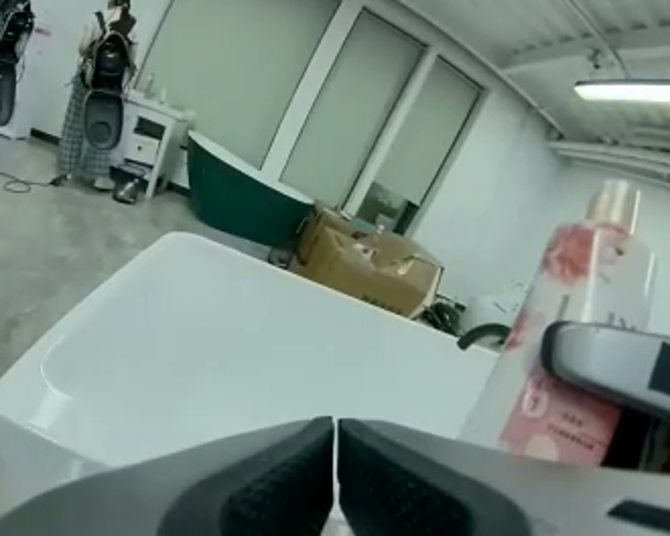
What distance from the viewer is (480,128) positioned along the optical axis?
3.318 meters

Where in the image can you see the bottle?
[581, 311]

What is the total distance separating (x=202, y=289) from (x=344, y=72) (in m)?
3.100

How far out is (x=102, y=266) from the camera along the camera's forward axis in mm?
1474

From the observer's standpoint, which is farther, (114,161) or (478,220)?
(478,220)

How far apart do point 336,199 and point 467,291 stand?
2.226 m

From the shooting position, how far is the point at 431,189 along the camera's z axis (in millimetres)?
3624

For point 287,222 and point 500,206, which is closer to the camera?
point 287,222

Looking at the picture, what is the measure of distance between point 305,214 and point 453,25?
101.94 inches

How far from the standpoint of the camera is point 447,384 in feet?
3.878

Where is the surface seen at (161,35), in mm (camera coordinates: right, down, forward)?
(-1856, -2493, 2549)

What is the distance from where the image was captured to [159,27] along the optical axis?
251.0 centimetres

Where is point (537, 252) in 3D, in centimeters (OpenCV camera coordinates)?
(266.8, -20.1, 362.1)

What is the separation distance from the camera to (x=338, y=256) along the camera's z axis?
6.843 ft

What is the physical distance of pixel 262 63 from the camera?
288.4cm

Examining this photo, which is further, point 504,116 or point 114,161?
point 504,116

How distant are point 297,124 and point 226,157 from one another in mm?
860

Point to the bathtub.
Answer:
(193,348)

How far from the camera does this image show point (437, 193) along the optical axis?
3557 millimetres
